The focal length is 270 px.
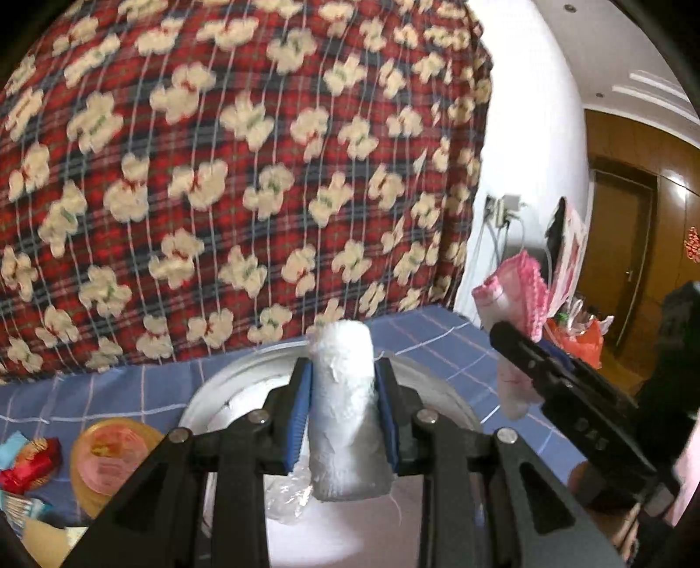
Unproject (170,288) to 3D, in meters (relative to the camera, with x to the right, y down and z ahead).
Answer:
(-0.224, -0.013, 0.297)

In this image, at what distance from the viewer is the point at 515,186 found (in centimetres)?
71.1

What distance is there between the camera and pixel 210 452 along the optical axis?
2.53 inches

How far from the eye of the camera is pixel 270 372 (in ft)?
0.995

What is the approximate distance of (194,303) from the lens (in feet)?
1.080

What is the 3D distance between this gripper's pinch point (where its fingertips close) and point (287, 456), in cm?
6.8

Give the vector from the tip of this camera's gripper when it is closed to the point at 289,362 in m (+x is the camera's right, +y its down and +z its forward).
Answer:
(-0.064, 0.042, 0.183)

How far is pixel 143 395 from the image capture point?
0.839 feet

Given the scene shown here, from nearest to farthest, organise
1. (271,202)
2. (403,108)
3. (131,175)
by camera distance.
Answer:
(131,175), (271,202), (403,108)

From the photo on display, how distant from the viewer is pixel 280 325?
43.4cm

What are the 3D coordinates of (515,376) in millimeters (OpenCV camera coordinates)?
(110, 50, 140)

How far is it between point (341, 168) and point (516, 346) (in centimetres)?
35.4

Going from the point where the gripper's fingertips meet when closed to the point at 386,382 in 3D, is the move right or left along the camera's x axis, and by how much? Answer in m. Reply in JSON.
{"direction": "right", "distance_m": 0.018}

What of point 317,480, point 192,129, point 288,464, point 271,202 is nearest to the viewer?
point 288,464

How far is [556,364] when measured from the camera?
10.5 cm

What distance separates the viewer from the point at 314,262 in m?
0.423

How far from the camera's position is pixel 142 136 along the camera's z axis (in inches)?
7.58

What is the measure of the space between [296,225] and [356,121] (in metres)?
0.198

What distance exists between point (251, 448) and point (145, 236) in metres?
0.303

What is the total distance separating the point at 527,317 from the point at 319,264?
0.336 meters

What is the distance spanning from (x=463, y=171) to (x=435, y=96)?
0.591 ft

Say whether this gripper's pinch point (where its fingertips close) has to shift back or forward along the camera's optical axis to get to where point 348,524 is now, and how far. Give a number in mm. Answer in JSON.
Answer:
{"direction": "forward", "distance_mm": 31}

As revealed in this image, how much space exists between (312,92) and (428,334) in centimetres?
46.8

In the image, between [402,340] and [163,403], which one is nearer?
[163,403]

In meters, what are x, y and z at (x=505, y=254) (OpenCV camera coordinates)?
(0.537, -0.145, 0.759)

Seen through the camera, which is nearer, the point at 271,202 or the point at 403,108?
the point at 271,202

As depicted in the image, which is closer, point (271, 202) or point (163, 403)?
point (163, 403)
